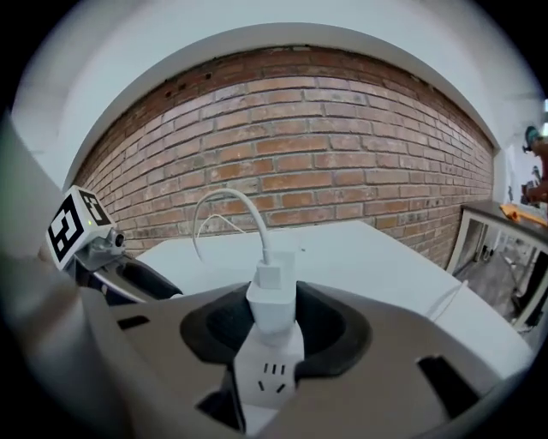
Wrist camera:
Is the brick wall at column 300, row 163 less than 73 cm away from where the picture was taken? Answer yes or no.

yes

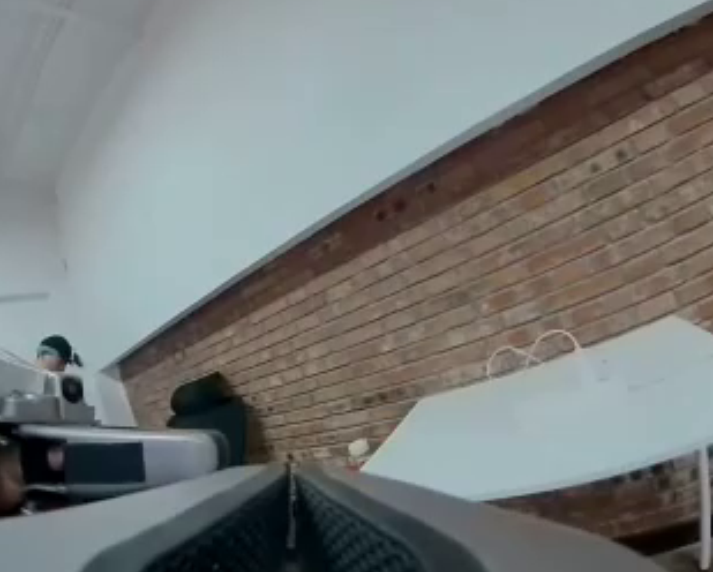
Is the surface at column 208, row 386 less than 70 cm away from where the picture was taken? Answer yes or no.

no

